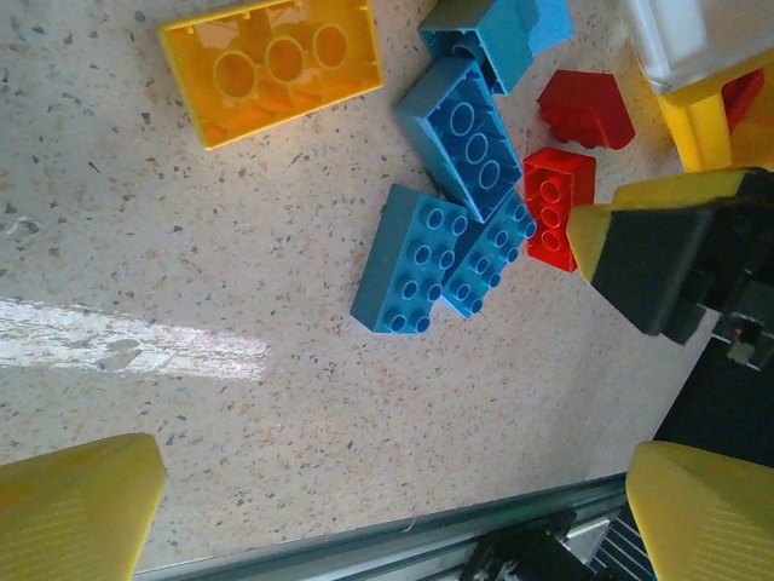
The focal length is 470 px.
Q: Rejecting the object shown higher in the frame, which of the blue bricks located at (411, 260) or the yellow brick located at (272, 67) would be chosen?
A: the blue bricks
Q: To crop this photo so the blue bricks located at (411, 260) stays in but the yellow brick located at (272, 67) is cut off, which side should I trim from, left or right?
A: left
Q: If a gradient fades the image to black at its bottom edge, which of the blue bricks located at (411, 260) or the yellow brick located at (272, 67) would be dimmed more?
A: the blue bricks
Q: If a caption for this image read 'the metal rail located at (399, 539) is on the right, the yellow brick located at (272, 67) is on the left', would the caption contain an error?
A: no
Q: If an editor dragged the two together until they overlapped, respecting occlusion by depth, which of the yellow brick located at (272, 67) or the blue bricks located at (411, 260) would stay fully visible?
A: the yellow brick
